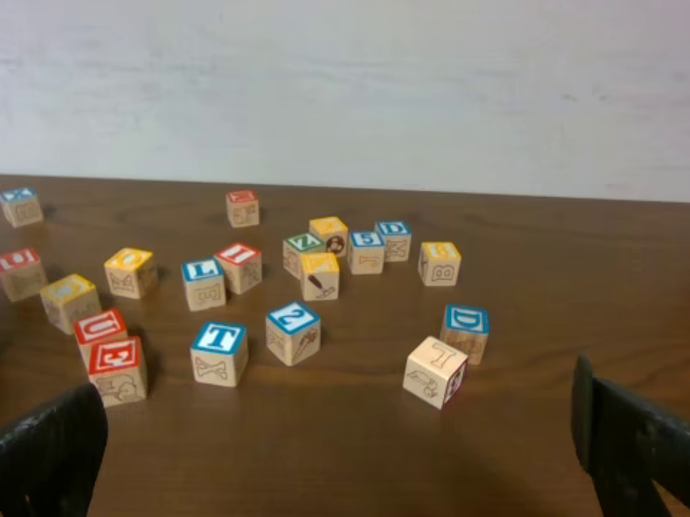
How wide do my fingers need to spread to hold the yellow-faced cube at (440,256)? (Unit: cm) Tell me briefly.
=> The real-world width of the yellow-faced cube at (440,256) is close to 3.6 cm.
